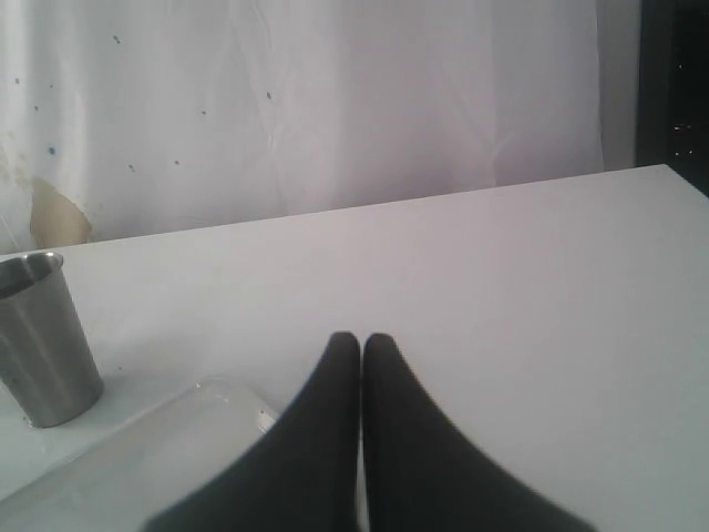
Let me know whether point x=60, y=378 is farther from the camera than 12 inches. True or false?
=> true
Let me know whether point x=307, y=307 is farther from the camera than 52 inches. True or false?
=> false
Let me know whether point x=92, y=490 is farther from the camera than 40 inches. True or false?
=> false
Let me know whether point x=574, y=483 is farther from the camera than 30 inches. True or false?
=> false
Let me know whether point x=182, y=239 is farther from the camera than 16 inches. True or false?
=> true
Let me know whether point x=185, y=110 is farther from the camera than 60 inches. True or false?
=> false
